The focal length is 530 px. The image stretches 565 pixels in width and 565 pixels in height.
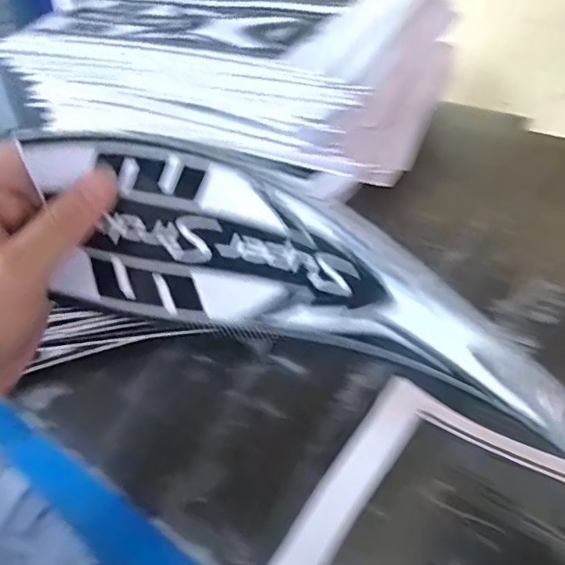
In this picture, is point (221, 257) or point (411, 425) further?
point (411, 425)

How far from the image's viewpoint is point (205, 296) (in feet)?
0.832

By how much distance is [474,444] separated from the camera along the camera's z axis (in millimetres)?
270

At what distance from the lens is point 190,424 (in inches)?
12.03

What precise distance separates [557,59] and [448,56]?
447mm

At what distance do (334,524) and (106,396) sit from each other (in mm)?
159

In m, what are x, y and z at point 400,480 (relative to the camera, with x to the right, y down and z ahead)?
(0.058, 0.096, 0.260)

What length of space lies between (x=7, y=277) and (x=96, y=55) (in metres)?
0.288

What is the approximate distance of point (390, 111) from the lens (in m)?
0.436

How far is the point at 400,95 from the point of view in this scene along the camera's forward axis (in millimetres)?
439

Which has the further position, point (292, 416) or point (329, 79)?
point (329, 79)

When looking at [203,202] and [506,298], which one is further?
[506,298]

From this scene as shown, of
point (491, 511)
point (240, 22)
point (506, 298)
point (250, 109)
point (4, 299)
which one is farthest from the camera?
point (240, 22)

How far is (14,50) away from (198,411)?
14.04 inches

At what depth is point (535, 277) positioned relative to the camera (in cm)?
34.9

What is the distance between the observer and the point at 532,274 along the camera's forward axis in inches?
13.86

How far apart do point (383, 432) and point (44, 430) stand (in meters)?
0.196

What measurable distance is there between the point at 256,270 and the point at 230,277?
0.51 inches

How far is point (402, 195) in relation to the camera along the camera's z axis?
17.08 inches

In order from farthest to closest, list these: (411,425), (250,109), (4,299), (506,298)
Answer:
(250,109)
(506,298)
(411,425)
(4,299)

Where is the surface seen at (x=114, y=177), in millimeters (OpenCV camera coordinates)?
(-75, -47, 242)

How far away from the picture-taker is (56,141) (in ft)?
0.750

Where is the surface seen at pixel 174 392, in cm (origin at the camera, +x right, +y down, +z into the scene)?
(-6.4, 6.5, 32.3)
